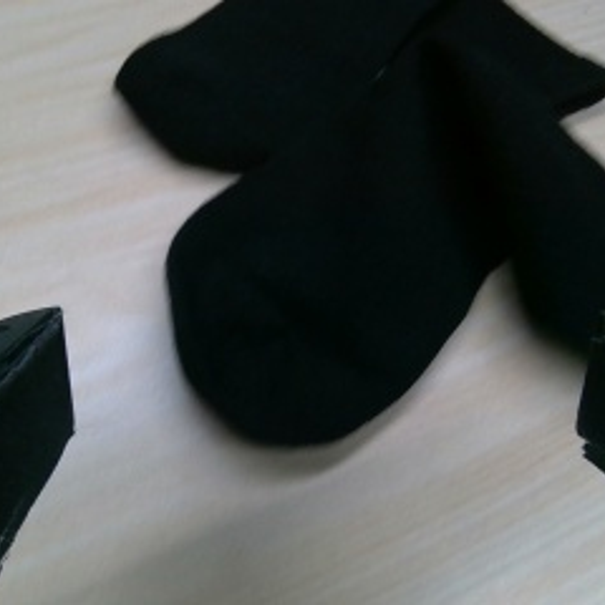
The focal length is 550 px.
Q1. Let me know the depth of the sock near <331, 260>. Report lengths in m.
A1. Roughly 0.171 m.

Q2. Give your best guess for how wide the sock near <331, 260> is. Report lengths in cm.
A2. That'd be about 8.5 cm.

